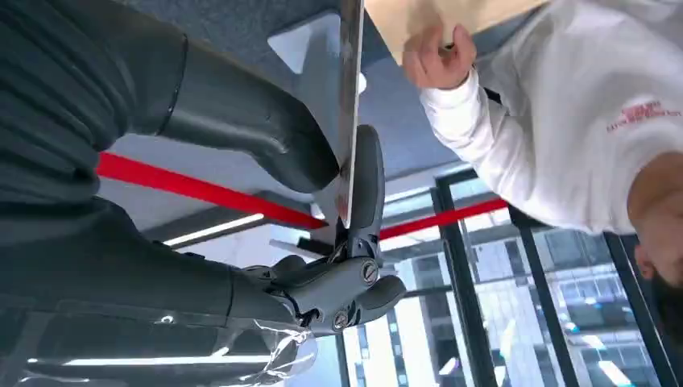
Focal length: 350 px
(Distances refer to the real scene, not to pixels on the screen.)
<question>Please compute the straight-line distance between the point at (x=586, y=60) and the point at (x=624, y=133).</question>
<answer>18 cm</answer>
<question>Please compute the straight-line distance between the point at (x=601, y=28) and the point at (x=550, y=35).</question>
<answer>9 cm</answer>
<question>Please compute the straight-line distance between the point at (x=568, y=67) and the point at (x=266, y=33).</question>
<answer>111 cm</answer>
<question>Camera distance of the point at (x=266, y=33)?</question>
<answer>142 cm</answer>
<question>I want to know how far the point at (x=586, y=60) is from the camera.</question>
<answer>74 cm</answer>
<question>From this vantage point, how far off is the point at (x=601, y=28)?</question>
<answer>72 cm</answer>
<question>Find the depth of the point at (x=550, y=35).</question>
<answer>76 cm</answer>
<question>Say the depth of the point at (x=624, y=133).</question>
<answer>69 cm</answer>
